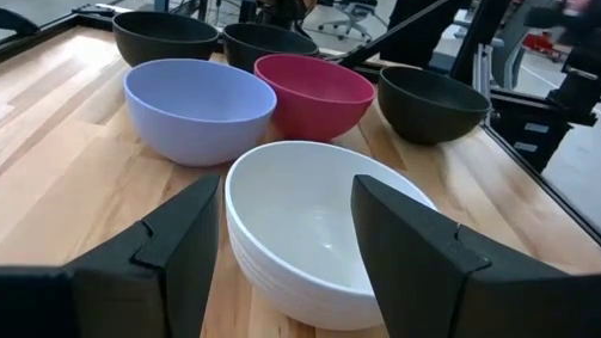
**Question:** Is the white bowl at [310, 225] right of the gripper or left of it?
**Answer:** Right

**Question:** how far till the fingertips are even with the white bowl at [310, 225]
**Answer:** 7.1 inches

